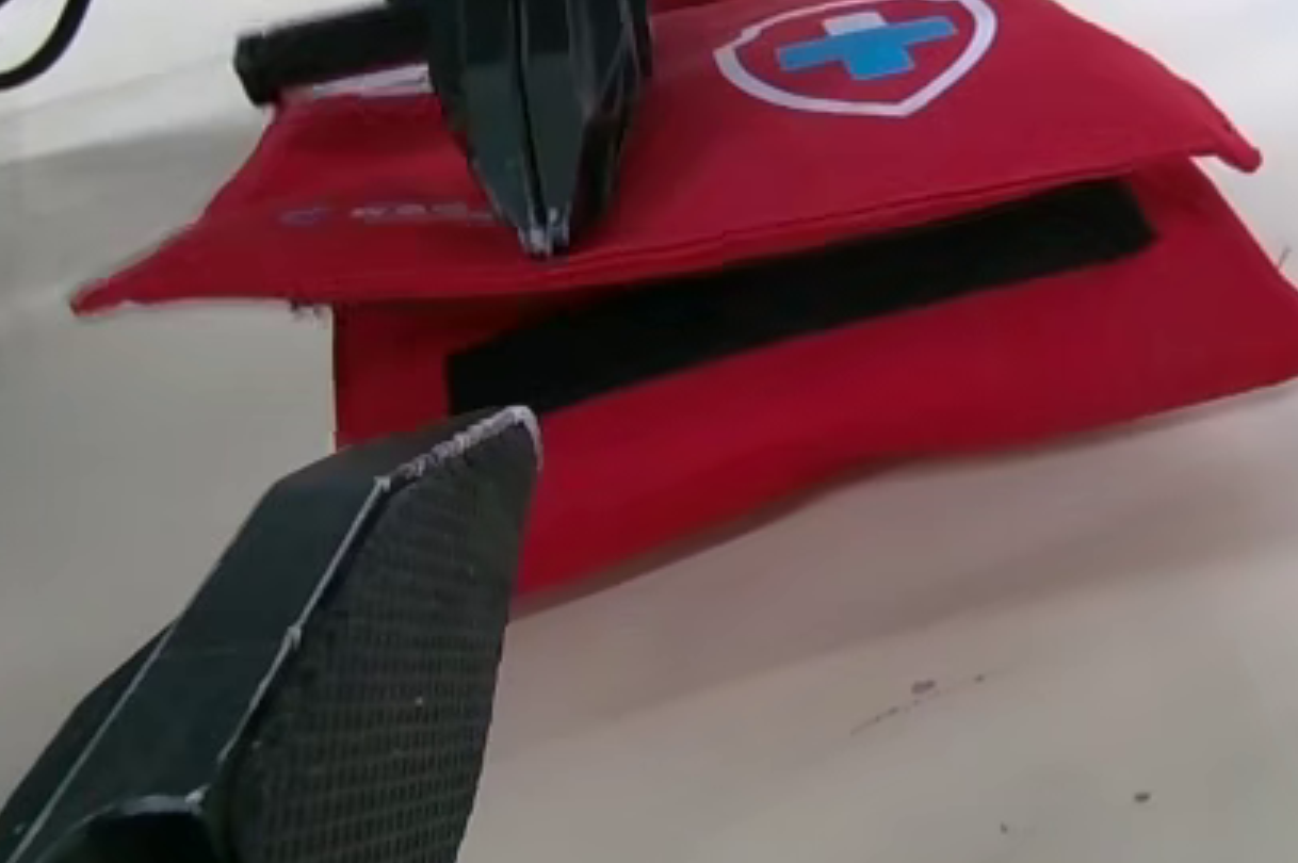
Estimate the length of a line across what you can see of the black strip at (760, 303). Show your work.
Actual span ≈ 13.5 cm
Endpoints: (448, 386), (1137, 203)
Apparent span = √((1137 - 448)² + (386 - 203)²) = 713 px
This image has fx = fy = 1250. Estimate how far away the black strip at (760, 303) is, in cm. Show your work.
Distance = focal length · actual span / apparent span = 1250 · 13.5 / 713 = 23.7 cm
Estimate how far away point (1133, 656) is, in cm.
19.7
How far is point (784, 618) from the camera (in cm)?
21.1
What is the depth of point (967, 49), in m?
0.24
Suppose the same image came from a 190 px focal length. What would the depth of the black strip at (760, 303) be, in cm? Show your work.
Distance = focal length · actual span / apparent span = 190 · 13.5 / 713 = 3.6 cm
